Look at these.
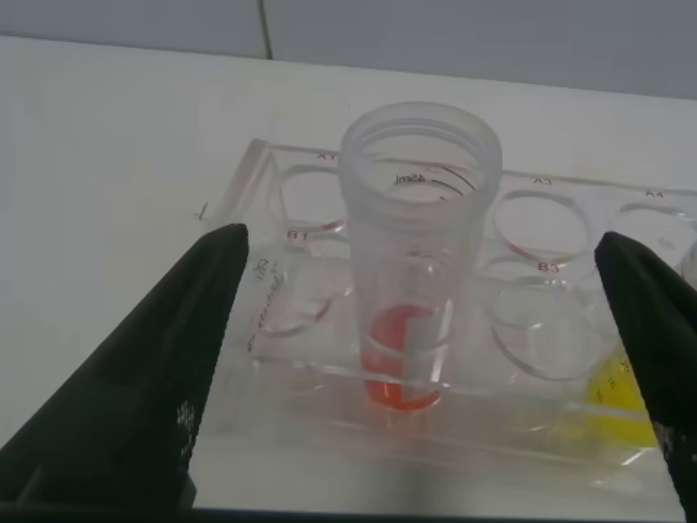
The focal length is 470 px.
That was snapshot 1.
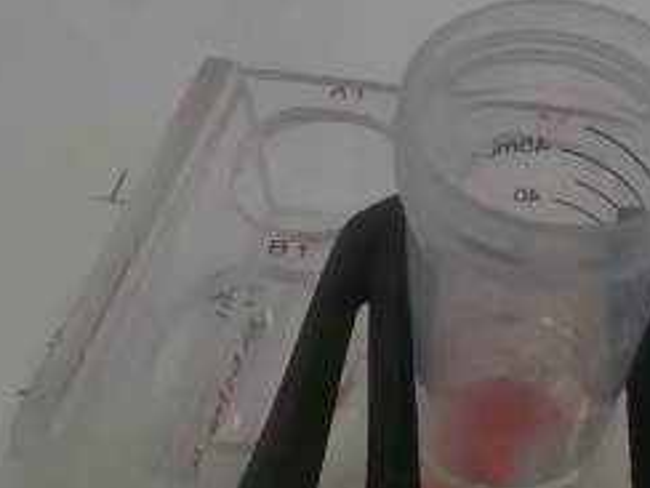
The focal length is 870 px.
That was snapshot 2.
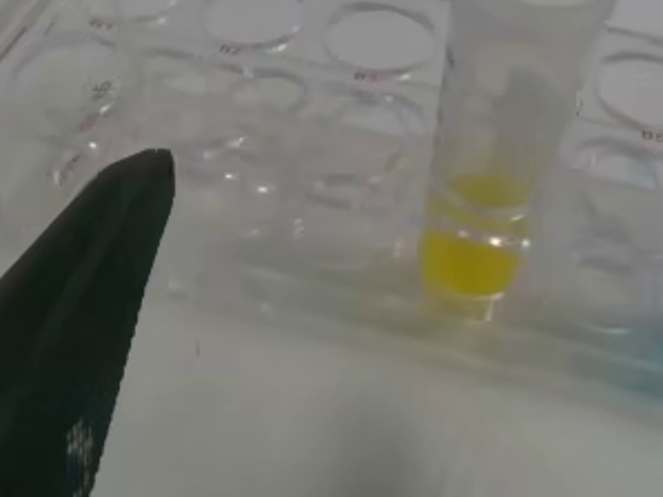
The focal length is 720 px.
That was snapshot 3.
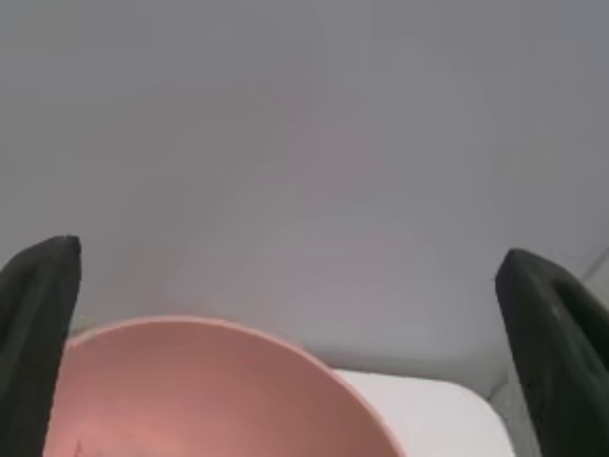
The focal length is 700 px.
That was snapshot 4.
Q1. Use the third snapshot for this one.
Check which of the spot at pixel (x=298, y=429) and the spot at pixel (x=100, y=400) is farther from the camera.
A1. spot at pixel (x=298, y=429)

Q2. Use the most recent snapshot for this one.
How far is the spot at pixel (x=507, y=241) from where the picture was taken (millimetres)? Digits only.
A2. 333

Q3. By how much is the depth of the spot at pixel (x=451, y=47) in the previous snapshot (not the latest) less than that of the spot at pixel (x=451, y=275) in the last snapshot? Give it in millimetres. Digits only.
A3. 198

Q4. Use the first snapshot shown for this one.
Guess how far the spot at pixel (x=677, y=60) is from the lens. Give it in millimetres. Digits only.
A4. 274

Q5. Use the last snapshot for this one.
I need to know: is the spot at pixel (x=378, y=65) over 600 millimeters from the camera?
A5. no

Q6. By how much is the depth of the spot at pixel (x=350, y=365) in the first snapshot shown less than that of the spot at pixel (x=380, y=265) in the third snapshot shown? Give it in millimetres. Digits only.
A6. 46

